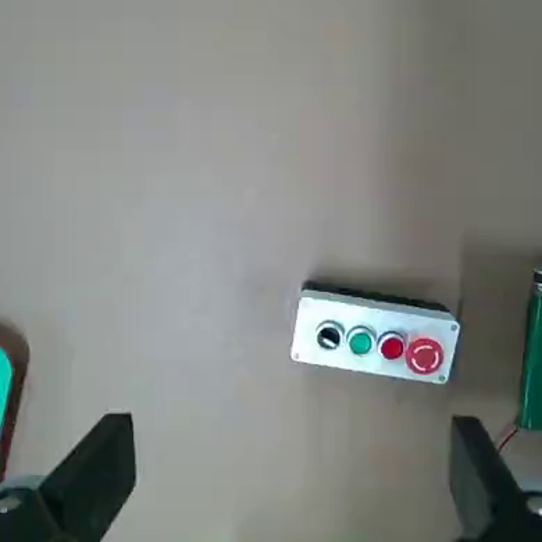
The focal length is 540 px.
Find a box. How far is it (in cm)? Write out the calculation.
Pixel: (377, 335)
Endpoints: (295, 319), (456, 346)
Apparent size = √((456 − 295)² + (346 − 319)²) = 163 px
Physical size ≈ 17.1 cm
Distance from the camera = focal length × physical size / apparent size = 540 × 17.1 / 163 = 56.7 cm
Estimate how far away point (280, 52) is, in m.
0.575
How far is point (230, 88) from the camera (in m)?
0.581
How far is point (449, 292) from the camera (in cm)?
62.6
